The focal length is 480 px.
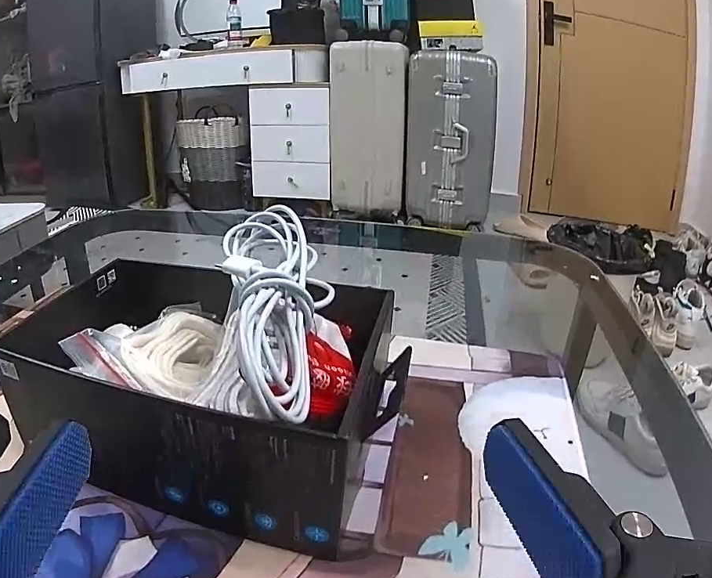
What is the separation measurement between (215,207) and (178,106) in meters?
0.652

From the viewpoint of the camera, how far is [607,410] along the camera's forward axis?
0.323 meters

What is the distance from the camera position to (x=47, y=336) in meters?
0.219

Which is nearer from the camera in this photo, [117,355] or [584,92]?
[117,355]

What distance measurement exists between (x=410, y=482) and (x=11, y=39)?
9.494 feet

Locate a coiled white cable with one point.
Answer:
(272, 312)

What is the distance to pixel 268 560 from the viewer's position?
7.05 inches

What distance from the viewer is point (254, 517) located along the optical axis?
18.0 centimetres

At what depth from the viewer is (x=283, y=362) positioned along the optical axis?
0.178 metres

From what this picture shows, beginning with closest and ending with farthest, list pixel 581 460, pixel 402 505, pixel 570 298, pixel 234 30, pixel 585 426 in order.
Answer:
1. pixel 402 505
2. pixel 581 460
3. pixel 585 426
4. pixel 570 298
5. pixel 234 30

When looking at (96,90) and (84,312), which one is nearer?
(84,312)

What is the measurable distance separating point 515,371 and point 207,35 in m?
2.307

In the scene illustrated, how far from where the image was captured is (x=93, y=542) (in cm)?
17.0

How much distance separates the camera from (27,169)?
7.215 feet

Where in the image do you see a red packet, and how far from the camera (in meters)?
[332, 365], 0.213 meters

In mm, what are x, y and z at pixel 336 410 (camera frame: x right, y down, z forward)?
(-8, 52, 203)

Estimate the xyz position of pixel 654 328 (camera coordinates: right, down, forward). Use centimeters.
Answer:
(83.1, 10.6, 114.2)

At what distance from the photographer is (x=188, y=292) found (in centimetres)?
28.2

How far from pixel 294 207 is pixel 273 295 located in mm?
1901
